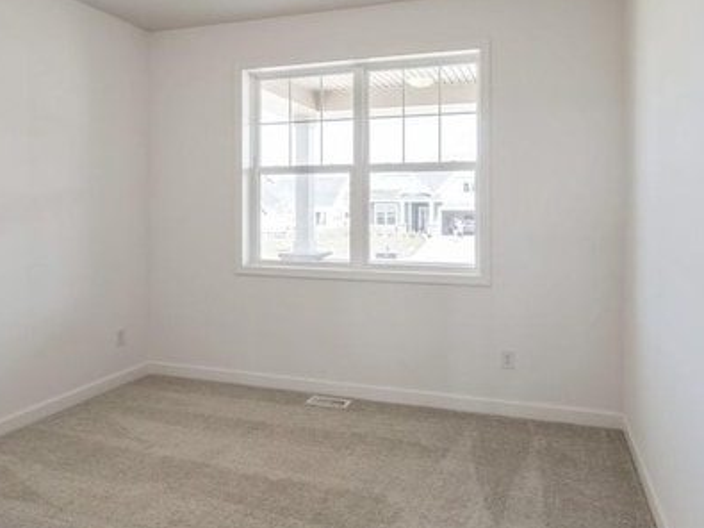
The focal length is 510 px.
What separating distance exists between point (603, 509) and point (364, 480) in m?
1.11

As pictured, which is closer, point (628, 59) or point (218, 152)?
point (628, 59)

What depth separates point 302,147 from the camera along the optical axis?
3.97m

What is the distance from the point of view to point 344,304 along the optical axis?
12.4ft

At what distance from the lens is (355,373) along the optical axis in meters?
3.77

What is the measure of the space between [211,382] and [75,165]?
187 cm

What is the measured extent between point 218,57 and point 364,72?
3.88ft

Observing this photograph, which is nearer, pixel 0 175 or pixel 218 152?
pixel 0 175

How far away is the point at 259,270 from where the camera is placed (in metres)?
4.00

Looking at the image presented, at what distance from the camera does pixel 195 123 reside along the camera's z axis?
13.4 feet

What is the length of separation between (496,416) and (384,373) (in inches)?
31.8

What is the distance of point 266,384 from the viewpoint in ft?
13.2

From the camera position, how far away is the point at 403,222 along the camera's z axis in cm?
370

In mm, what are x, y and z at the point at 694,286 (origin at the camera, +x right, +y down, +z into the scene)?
(1140, 72, 1634)

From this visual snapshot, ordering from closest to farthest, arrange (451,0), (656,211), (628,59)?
(656,211) → (628,59) → (451,0)

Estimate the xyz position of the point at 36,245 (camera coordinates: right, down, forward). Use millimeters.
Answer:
(-2024, -138, 3487)

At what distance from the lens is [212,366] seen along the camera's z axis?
4.20 metres

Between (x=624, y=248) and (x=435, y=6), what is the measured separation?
2.00 meters

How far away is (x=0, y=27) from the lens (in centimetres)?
313

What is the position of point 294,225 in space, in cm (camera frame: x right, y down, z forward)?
(-43, -31, 404)

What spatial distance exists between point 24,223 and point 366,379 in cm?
245

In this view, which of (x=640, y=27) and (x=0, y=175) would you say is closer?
(x=640, y=27)

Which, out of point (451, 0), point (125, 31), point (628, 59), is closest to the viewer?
point (628, 59)
